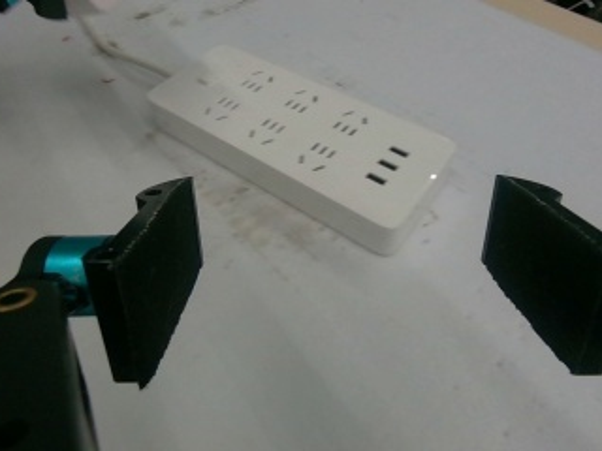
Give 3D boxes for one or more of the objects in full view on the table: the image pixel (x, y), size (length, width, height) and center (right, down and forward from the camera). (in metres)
- white power strip: [367, 173]; [0.210, 0.088, 0.030]; [-0.005, -0.060, 0.291] m

